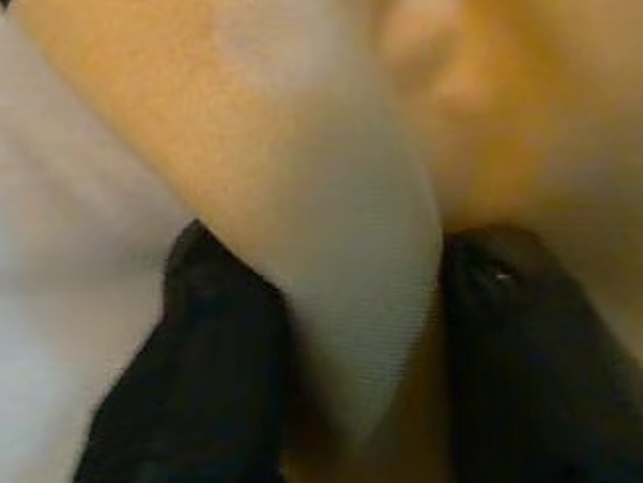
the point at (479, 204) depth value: 0.082 meters
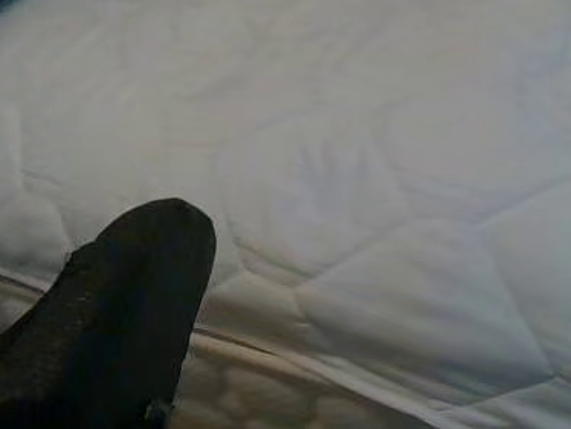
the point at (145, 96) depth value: 0.480 meters
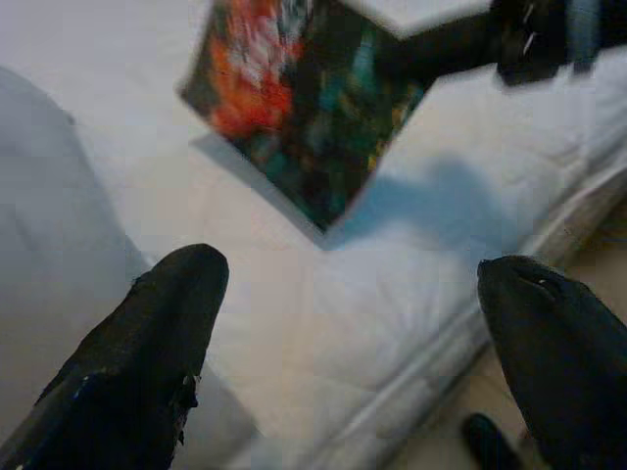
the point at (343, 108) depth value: 0.277 meters
